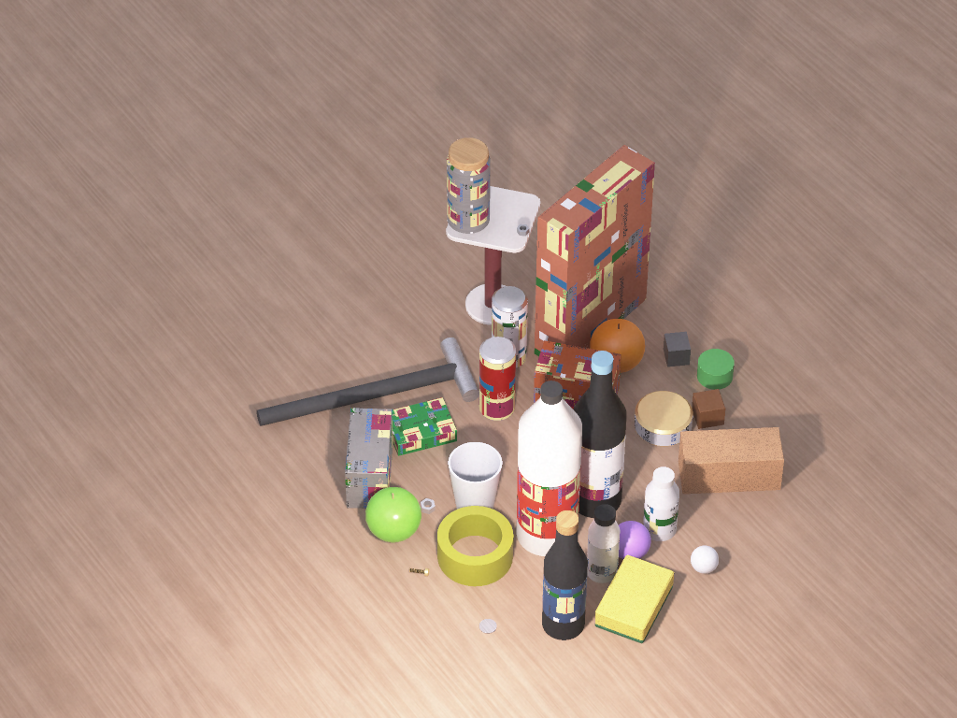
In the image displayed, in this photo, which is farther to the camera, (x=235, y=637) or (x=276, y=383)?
(x=276, y=383)

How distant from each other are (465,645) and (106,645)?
19.68 inches

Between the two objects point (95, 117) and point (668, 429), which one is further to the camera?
point (95, 117)

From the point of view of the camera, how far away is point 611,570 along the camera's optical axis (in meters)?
4.337

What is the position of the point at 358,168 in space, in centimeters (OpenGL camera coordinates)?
(-19.2, 30.3, -490.8)

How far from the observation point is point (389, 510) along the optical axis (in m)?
4.349

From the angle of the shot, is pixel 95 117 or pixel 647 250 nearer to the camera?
pixel 647 250

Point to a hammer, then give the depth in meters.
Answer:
[381,388], 4.566 meters

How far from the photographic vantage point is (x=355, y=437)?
4426 millimetres

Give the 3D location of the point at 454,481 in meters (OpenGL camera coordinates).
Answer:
(-0.034, -0.173, -4.369)

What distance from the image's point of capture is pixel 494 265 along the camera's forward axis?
182.11 inches

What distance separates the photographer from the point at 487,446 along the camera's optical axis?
4.394 meters

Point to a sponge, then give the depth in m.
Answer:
[634,598], 4.290 m

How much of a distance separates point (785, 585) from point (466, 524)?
0.460m

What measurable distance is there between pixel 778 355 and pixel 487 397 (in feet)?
1.516

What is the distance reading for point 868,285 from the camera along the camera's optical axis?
4.741 meters

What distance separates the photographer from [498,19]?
202.64 inches

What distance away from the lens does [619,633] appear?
14.062ft

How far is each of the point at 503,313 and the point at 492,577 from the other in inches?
16.48
